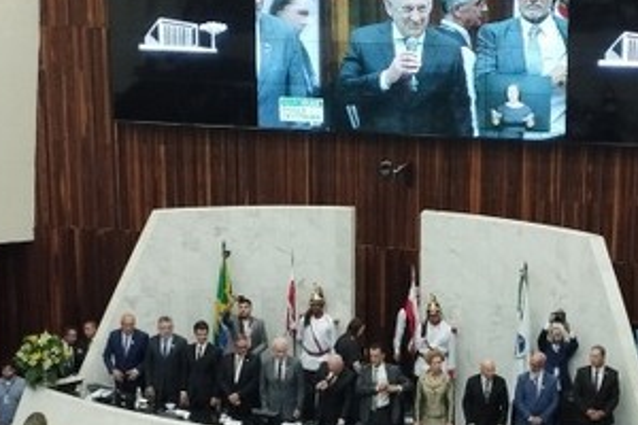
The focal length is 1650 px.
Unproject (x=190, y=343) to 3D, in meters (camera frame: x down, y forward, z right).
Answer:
(1.34, 16.89, -1.31)

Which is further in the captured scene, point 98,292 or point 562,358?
point 98,292

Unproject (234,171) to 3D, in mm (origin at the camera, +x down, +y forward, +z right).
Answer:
(-483, 19394, -979)

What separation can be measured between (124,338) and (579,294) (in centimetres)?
466

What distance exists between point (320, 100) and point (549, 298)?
3.79m

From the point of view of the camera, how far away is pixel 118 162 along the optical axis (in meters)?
19.9

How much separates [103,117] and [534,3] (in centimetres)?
549

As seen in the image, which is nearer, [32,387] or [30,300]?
[32,387]

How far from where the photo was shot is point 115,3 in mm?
19253

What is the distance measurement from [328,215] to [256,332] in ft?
5.11

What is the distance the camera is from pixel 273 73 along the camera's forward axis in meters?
18.7

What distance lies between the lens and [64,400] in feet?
52.1

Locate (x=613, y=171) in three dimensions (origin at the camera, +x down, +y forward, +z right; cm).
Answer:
(-46, 1792, 322)

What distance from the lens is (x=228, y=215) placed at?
59.7 ft

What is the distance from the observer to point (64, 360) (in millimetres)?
16316

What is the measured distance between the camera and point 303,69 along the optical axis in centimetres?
1857

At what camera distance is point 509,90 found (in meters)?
17.8

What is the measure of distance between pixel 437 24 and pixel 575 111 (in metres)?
1.79

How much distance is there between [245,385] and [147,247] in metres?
2.48

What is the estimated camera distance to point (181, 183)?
19.6 metres
